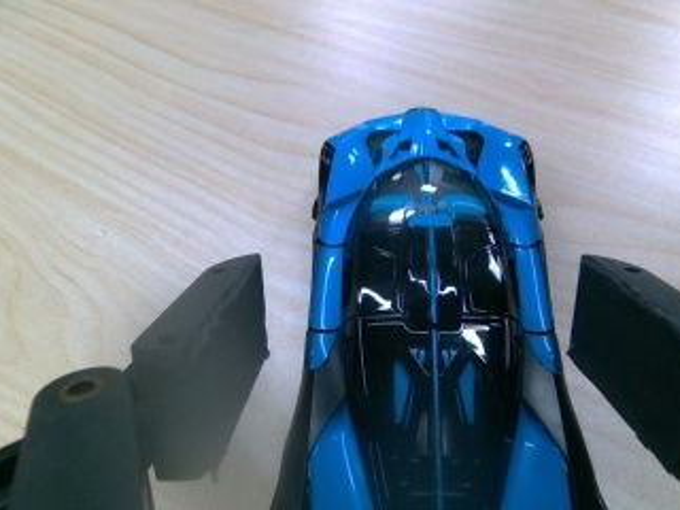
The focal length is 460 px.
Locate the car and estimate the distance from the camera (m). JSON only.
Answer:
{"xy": [430, 343], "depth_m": 0.085}

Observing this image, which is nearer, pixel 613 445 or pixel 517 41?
pixel 613 445

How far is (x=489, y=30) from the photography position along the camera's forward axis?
0.206 m

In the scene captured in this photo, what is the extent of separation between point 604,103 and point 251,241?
14.8 cm

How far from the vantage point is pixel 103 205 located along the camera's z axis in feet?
0.589

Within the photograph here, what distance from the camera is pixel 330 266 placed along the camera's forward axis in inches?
3.86

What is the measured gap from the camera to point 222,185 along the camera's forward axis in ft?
0.582

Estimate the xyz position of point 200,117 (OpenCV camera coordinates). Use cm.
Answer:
(-5.7, -5.7, 19.7)

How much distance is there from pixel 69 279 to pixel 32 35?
0.154m

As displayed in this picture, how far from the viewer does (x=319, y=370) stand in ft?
0.287

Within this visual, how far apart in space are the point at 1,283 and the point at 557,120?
0.211m

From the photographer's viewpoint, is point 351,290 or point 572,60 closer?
point 351,290

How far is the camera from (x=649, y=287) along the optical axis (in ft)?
0.247

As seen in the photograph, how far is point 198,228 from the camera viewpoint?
0.168 metres

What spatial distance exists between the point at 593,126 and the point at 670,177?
34 millimetres

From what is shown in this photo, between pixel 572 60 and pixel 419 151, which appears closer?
pixel 419 151

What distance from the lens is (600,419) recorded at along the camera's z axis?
0.391ft

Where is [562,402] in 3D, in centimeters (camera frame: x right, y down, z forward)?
(4.1, 2.7, 8.1)
